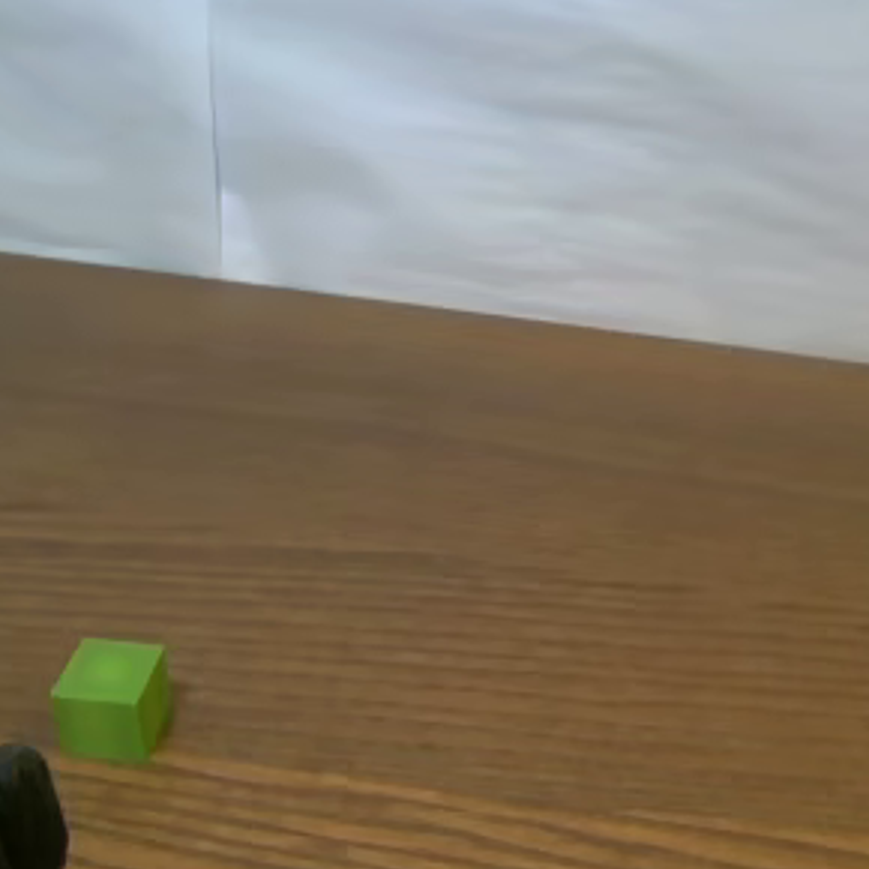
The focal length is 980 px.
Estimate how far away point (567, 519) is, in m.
0.448
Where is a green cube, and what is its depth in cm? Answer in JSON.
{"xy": [109, 690], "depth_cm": 30.2}
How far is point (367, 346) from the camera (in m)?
0.575
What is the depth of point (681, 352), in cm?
62.1
